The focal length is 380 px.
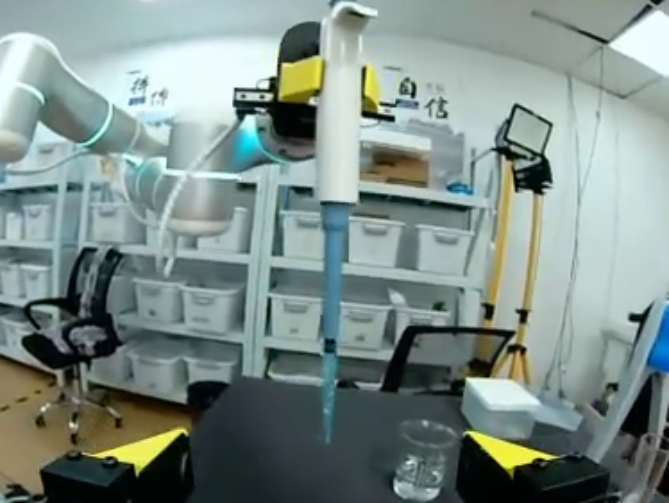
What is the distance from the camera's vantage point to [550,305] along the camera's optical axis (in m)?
2.305

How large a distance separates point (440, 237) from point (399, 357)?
897mm

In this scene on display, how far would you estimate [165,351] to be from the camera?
200.9 centimetres

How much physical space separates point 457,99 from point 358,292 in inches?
58.51

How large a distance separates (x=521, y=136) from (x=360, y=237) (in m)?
0.959

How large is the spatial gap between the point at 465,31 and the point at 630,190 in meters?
1.733

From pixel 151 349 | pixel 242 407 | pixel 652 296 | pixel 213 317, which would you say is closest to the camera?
pixel 242 407

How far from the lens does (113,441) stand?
147.2cm

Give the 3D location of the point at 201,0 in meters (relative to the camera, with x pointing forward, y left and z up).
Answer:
(2.039, 0.870, 1.738)

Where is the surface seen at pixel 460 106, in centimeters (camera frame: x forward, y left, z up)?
(236.5, -85.4, 101.4)

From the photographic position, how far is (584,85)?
2314mm

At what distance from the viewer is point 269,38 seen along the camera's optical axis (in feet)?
8.001

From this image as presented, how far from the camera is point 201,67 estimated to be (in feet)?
8.065

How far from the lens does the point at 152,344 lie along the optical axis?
6.847 ft

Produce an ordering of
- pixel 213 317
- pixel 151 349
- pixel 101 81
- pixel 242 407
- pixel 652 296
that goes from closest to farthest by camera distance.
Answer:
1. pixel 242 407
2. pixel 213 317
3. pixel 151 349
4. pixel 652 296
5. pixel 101 81

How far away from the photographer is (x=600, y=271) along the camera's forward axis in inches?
90.38

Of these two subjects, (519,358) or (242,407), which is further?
(519,358)

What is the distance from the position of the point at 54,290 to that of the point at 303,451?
230.6cm

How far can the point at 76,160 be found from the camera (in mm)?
2059

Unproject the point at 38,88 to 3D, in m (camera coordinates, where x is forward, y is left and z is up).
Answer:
(0.368, 0.402, 0.246)

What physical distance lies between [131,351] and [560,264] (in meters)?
2.849

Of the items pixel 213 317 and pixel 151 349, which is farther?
pixel 151 349

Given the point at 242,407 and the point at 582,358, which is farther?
the point at 582,358
